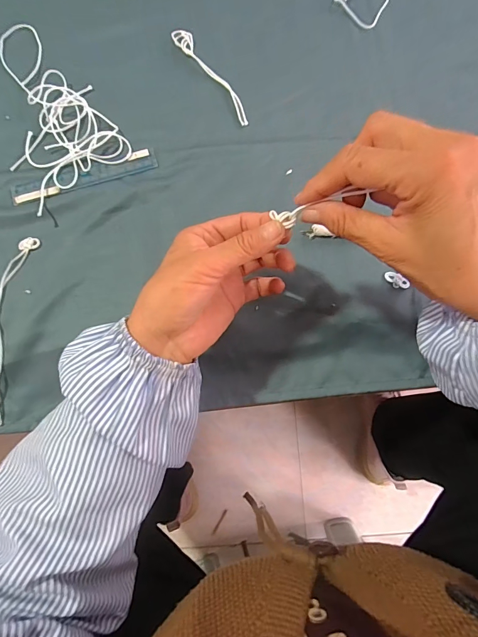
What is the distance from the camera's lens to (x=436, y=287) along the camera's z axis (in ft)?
0.655

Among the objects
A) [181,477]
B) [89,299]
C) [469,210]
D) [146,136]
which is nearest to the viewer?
[469,210]

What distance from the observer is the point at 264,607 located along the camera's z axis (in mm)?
230

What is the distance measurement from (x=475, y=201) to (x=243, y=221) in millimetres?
150

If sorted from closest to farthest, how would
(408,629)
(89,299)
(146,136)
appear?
(408,629) < (89,299) < (146,136)

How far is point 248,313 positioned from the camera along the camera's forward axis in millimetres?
347

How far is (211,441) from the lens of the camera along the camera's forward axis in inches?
31.76

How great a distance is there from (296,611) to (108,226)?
0.363 meters

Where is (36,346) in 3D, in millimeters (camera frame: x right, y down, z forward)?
(-192, 27, 340)

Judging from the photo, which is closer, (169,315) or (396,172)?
(396,172)

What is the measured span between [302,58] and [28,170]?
34.2 centimetres

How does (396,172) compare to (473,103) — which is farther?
(473,103)

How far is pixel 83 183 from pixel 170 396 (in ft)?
0.906

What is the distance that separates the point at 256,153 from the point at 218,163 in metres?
0.043

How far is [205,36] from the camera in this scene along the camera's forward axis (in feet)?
1.391

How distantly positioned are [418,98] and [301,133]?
0.150m

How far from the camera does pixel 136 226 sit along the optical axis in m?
0.373

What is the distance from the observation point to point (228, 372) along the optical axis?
345mm

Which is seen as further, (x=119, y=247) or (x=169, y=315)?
(x=119, y=247)

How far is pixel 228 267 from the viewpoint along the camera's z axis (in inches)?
9.62

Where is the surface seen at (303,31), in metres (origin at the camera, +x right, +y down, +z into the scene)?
(0.077, -0.347, 0.430)

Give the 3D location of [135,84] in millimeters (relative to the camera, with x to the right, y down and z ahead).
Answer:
(-122, -275, 421)

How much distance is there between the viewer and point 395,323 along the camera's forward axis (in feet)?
1.140
